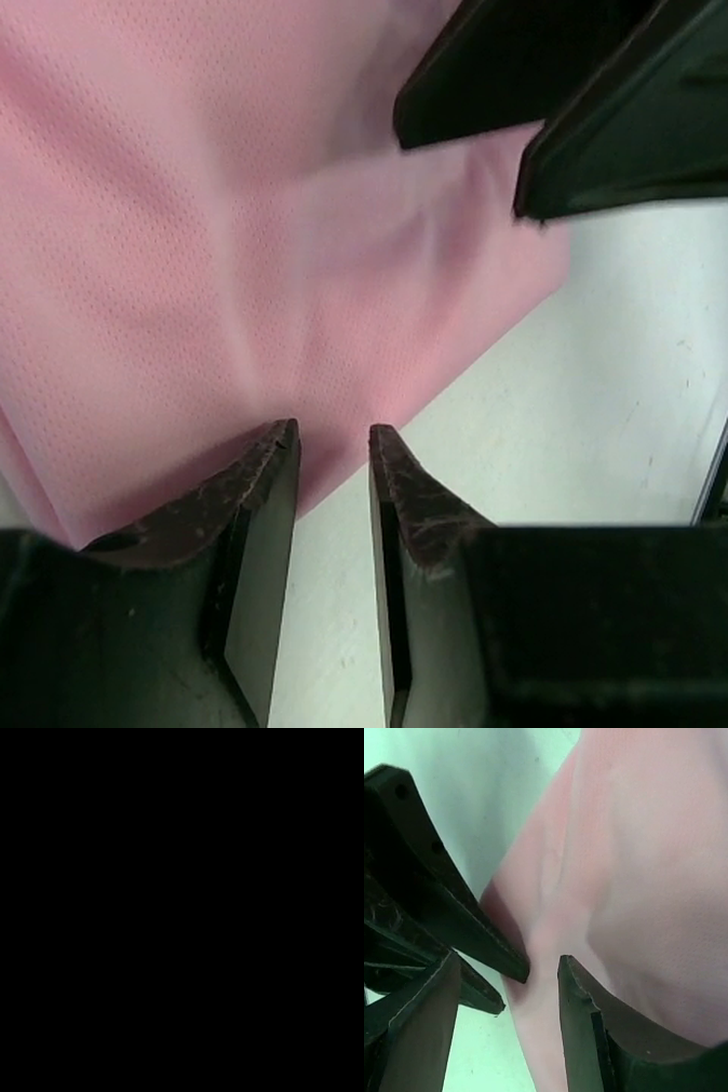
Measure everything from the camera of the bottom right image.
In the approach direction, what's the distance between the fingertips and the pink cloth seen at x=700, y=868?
1.0 in
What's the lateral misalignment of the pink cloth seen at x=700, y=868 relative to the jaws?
Right by 2.6 in
